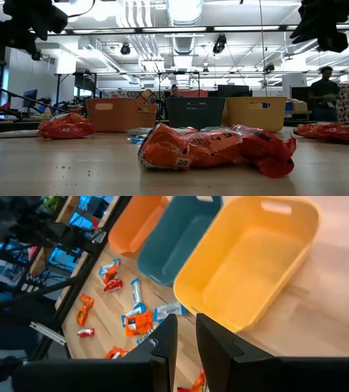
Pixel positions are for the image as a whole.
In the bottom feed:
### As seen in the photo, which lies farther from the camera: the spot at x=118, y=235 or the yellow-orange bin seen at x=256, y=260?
spot at x=118, y=235

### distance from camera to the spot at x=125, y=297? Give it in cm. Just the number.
52.1

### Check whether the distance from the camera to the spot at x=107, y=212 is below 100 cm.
yes

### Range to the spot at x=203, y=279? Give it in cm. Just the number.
33.9

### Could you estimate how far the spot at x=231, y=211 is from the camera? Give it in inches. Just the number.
11.6

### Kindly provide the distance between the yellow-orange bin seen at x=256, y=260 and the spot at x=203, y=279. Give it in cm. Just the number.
9.8

